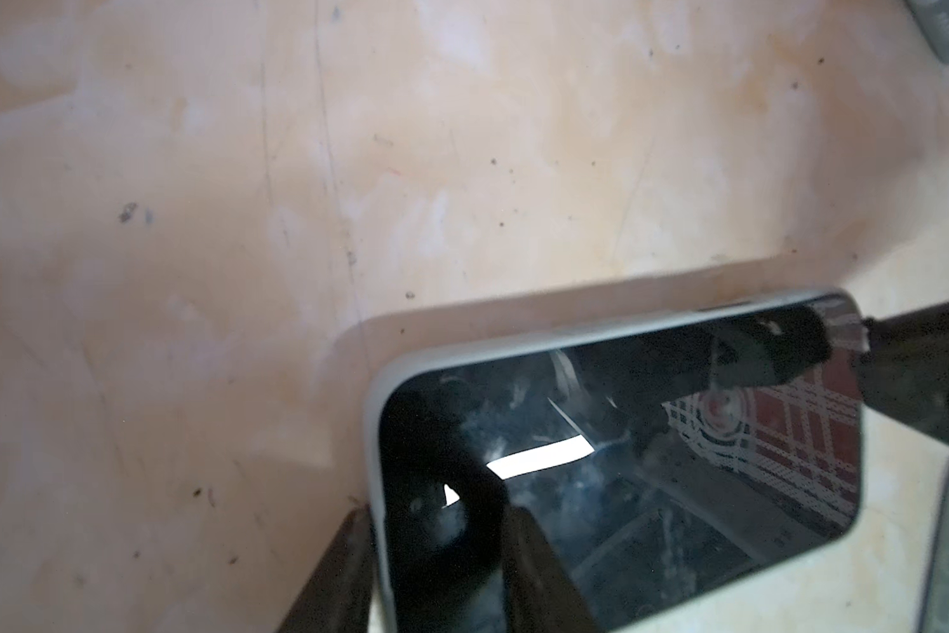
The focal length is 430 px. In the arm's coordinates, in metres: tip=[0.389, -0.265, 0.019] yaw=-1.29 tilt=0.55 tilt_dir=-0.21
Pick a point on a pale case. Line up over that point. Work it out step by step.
Pale case: at (380, 388)
Spot straight below the gripper: (434, 538)
Offset right in the picture ~ -0.011 m
Offset up in the picture ~ 0.032 m
Picture right, in the arm's axes = (cos(yaw), sin(yaw)) = (cos(-1.29), sin(-1.29)) = (0.277, -0.961)
Picture up, in the arm's axes = (-sin(yaw), cos(yaw)) = (0.961, 0.277)
Move = offset right * picture right + offset up * picture up = -0.011 * (0.277, -0.961) + 0.032 * (0.961, 0.277) = (0.028, 0.019) m
Goal = tip + move = (0.389, -0.265) + (0.028, 0.019) = (0.417, -0.246) m
Distance to move = sqrt(0.028**2 + 0.019**2) = 0.034 m
Lined up to begin with (within 0.02 m)? 0.034 >= 0.02, so no
